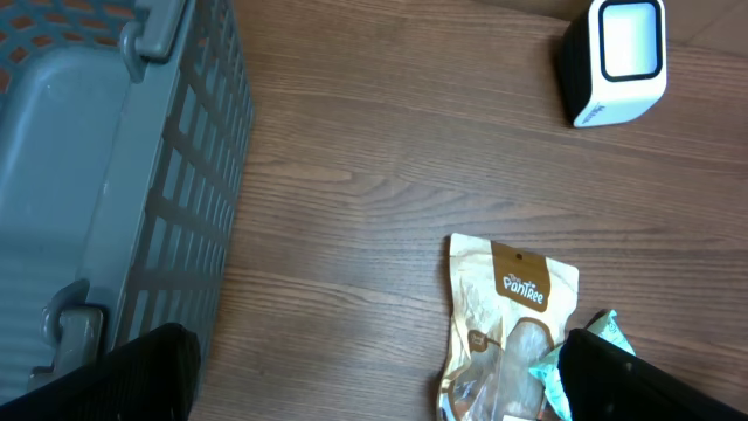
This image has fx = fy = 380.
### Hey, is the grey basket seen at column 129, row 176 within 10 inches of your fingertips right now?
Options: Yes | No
Yes

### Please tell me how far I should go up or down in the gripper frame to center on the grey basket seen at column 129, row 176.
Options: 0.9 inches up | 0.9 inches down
0.9 inches up

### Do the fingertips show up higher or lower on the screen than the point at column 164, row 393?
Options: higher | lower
higher

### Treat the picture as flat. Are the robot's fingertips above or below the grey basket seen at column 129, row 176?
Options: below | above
below

